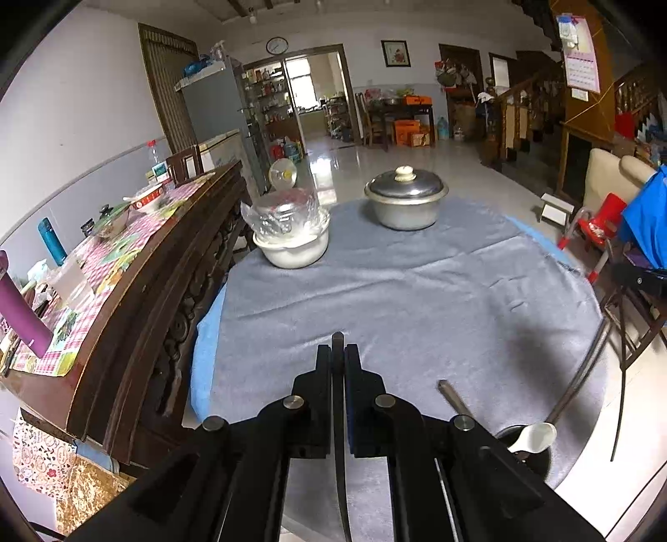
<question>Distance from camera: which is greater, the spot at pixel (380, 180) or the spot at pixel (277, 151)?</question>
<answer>The more distant is the spot at pixel (277, 151).</answer>
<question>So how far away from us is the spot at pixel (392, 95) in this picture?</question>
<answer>Around 3.435 m.</answer>
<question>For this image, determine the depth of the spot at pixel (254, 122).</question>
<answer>2.631 m or so.</answer>
